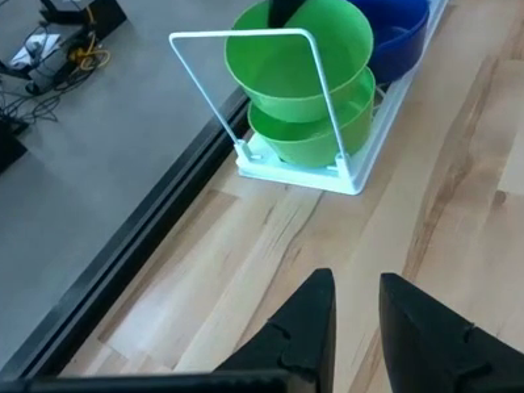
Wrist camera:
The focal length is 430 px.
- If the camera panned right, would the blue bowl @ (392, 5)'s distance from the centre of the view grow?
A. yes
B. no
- B. no
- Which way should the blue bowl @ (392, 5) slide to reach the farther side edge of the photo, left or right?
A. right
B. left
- B. left
